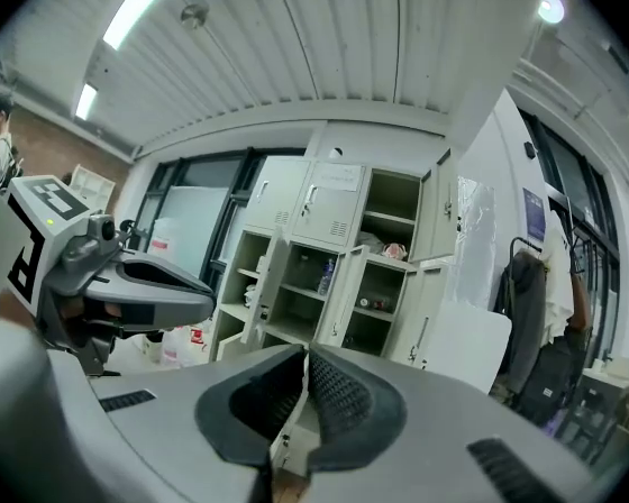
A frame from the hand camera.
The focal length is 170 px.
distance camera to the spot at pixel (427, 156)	123 centimeters
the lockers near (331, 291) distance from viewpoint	74 centimeters
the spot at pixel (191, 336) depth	116 centimeters
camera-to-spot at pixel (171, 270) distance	14 centimeters
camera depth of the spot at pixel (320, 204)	82 centimeters
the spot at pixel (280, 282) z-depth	83 centimeters
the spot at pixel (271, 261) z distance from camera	58 centimeters
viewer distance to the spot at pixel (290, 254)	85 centimeters
